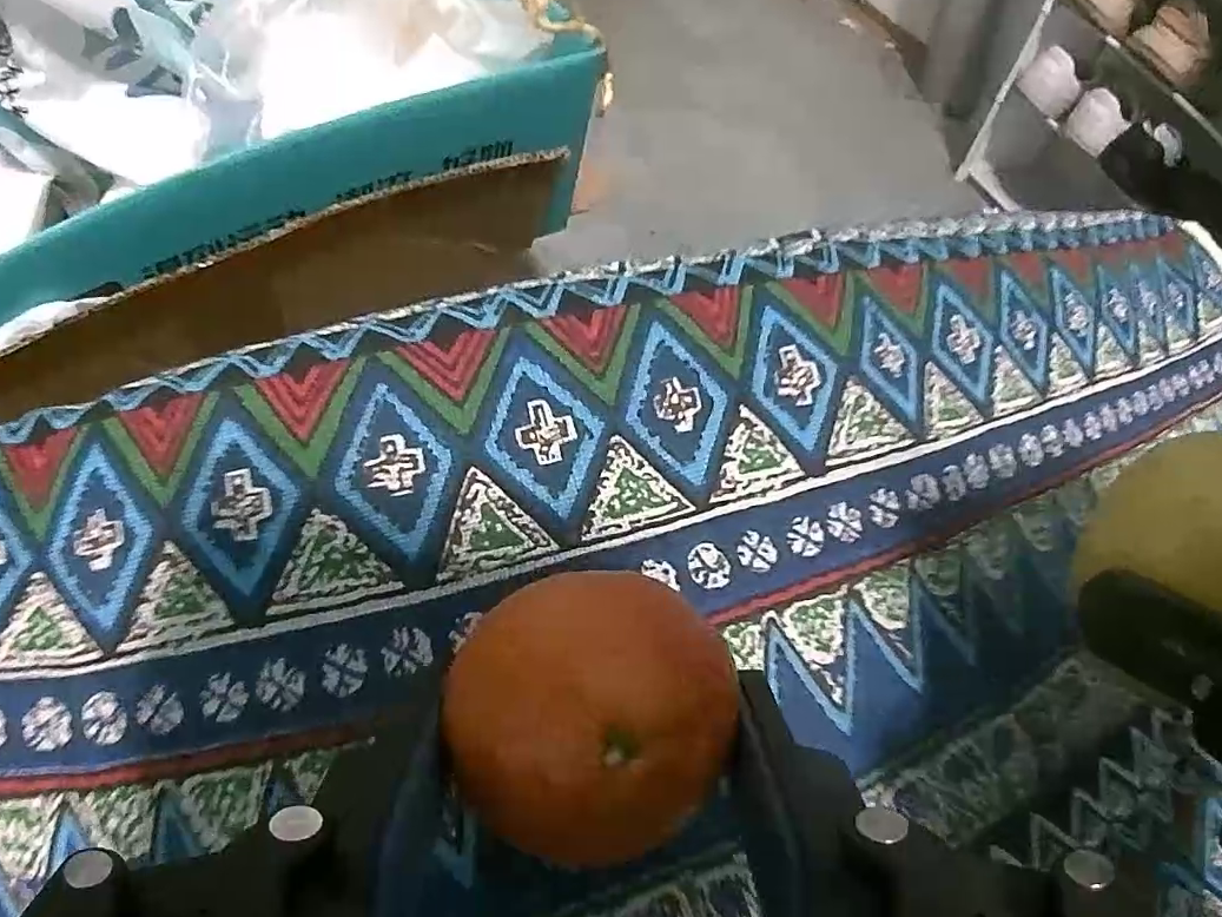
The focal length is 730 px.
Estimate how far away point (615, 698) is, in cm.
9.2
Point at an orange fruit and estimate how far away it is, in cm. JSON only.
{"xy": [590, 701], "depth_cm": 9.1}
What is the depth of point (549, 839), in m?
0.093
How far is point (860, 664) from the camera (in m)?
0.171
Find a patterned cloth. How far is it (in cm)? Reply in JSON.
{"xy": [126, 621], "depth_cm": 13.5}
